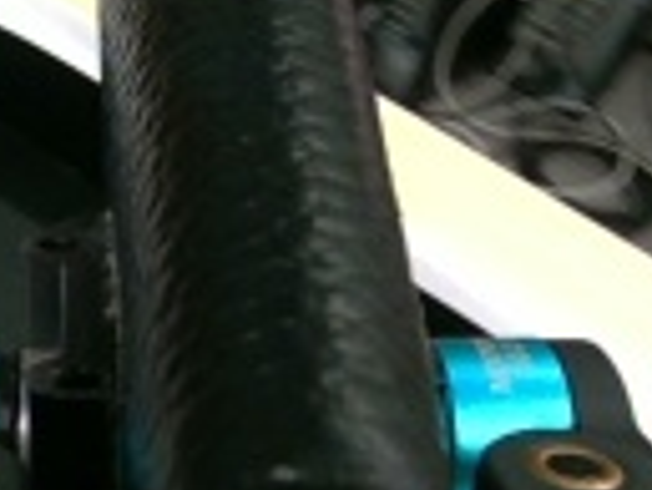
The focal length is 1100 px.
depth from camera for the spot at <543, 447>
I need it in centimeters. 8.3 cm
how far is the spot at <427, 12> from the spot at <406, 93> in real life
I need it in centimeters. 11.8 cm
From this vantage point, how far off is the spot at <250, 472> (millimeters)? 68 mm
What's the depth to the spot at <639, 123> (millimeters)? 1687 mm
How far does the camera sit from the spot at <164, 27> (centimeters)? 9.5 cm
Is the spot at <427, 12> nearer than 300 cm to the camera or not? yes
